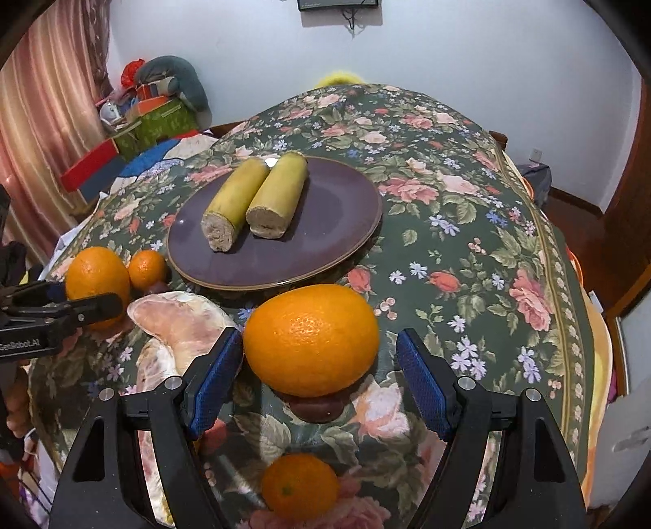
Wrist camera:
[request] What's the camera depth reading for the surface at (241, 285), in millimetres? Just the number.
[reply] 155
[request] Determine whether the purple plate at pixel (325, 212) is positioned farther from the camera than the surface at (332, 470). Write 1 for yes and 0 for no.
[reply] 1
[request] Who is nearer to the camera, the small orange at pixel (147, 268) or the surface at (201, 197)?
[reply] small orange at pixel (147, 268)
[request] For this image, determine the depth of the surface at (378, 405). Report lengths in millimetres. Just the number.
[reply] 112
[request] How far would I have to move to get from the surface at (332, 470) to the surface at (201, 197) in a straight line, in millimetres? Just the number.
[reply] 261
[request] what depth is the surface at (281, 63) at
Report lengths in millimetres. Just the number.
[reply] 1034
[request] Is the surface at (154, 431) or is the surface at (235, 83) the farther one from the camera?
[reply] surface at (235, 83)
